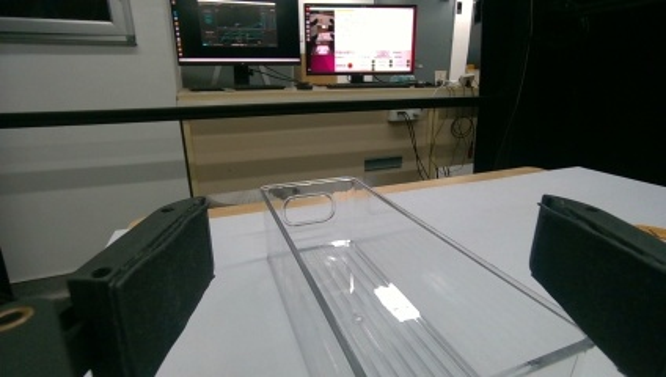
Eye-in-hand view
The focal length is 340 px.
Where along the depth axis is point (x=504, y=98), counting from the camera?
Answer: ~148 centimetres.
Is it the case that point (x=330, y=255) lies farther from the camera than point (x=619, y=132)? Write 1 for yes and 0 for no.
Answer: 0
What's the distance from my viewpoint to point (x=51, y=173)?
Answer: ~123 centimetres.
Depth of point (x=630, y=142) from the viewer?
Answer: ~126 centimetres.
